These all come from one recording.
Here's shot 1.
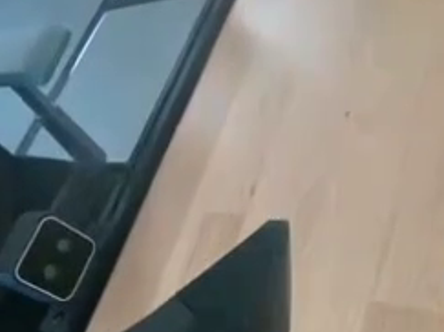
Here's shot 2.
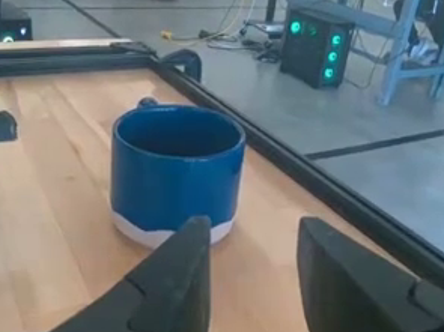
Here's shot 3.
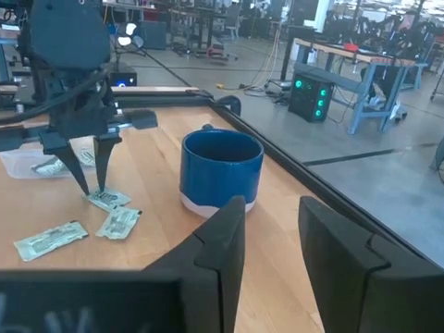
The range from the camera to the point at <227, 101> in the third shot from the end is 42.6 cm.
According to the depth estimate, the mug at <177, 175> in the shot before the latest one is 33.5 cm from the camera.
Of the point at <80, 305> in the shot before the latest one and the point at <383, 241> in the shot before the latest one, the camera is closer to the point at <80, 305> in the shot before the latest one.
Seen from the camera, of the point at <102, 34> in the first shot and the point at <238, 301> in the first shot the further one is the point at <102, 34> in the first shot.
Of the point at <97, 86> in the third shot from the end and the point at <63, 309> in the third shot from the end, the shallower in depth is the point at <63, 309> in the third shot from the end.
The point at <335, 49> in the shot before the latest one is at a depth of 327.5 cm.
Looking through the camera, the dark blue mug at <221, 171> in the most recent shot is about 33.7 cm away.
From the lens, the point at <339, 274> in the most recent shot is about 7.0 cm away.
